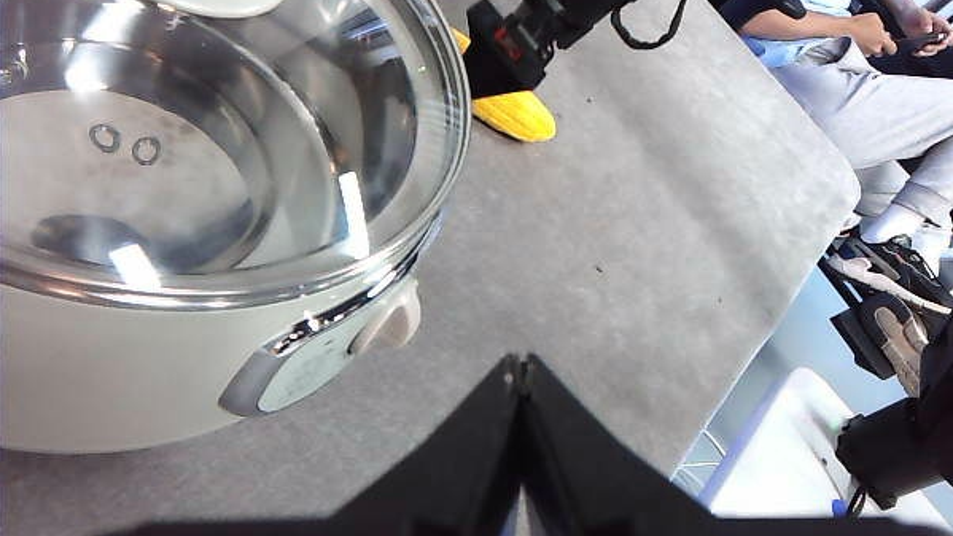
the lid horizontal side vs hand = left
gripper advance to level with the lid (centimeters) = 25
